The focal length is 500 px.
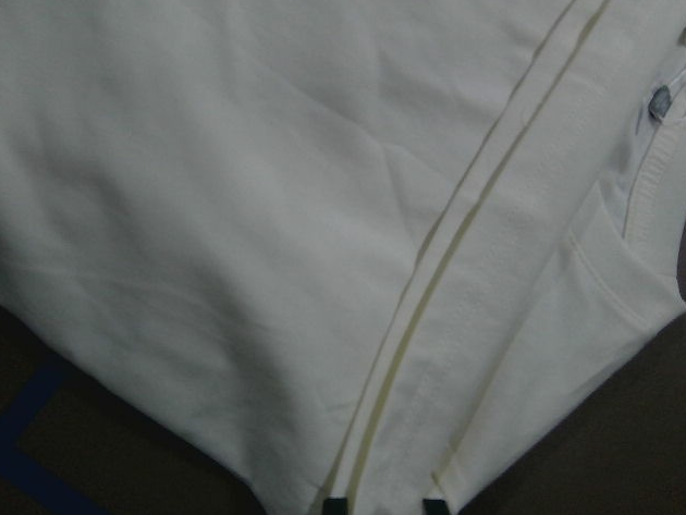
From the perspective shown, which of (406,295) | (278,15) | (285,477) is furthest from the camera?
(278,15)

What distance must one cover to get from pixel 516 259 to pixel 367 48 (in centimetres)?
11.2

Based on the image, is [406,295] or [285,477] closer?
[285,477]

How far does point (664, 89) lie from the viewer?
0.238 m

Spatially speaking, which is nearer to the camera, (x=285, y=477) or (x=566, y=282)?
(x=285, y=477)

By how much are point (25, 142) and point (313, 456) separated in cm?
15.2

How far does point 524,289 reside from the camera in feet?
0.672

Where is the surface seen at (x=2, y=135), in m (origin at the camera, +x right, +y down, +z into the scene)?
(-0.123, -0.044, 0.182)

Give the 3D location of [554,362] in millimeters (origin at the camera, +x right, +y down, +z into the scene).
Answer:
(86, 43, 205)

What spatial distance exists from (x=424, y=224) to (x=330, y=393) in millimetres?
79

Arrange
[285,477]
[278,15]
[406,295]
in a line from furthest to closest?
[278,15] → [406,295] → [285,477]

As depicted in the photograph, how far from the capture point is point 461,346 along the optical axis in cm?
19.0

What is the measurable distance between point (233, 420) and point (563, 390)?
0.427 feet

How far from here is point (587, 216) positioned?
22.0cm

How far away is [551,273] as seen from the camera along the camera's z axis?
0.213 meters

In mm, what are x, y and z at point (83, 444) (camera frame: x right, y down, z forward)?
(-93, 67, 179)

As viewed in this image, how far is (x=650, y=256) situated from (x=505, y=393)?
9.2 centimetres

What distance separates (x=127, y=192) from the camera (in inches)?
7.27

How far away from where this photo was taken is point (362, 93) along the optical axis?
21.6 cm

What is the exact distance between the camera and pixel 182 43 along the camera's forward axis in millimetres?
212

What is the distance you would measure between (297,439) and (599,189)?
16.7 cm

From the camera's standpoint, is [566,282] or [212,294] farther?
[566,282]

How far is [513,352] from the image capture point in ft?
0.668
